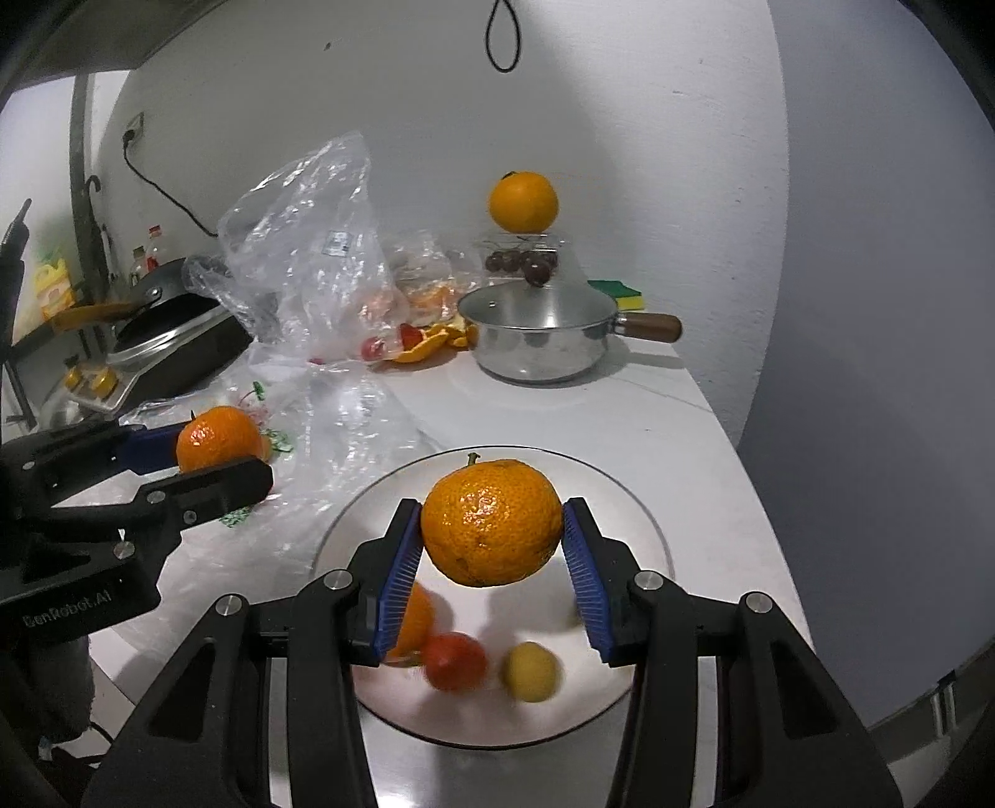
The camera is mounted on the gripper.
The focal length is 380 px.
Prompt: More than 1.9cm wide: is that true of the orange near (492, 520)?
A: No
B: Yes
Response: B

Prompt: Guess how far the orange near (492, 520) is from the lens.
A: 6.8cm
B: 10.0cm
Response: B

Prompt: Need to know the nearer one: the steel saucepan near (530, 335) or the round plate.
A: the round plate
B: the steel saucepan
Response: A

